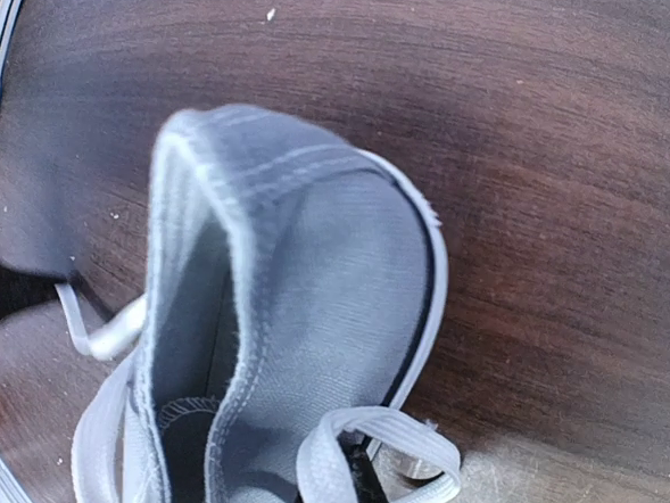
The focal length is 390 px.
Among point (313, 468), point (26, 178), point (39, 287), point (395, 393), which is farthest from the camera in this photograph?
point (26, 178)

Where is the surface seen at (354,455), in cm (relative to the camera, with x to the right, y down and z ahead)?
(0.4, 4.7, 8.1)

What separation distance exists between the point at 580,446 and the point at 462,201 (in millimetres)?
86

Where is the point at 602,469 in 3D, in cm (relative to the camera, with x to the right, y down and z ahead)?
(8.6, 7.0, 8.9)

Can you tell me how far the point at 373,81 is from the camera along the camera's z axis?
0.379ft

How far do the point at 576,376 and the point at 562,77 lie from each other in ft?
0.290

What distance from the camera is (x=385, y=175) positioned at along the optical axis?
110mm

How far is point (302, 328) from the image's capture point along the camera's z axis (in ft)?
0.303

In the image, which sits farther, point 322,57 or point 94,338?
point 94,338

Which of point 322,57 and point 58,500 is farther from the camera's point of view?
point 58,500

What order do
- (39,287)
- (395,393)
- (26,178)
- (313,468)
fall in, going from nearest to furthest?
(313,468), (395,393), (39,287), (26,178)

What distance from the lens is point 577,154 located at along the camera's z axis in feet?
0.307

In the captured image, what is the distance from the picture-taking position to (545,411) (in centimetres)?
9.8

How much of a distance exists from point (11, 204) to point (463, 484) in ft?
1.060

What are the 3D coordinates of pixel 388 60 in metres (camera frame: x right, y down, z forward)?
(0.017, -0.061, 0.113)

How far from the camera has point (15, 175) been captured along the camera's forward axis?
21.5cm

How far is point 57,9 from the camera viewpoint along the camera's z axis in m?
0.202

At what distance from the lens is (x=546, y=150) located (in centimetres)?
9.7

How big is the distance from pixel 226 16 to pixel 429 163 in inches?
4.21

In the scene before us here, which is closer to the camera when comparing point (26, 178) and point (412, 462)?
point (412, 462)

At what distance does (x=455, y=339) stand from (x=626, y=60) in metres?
0.103

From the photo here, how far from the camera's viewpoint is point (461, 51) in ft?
0.344
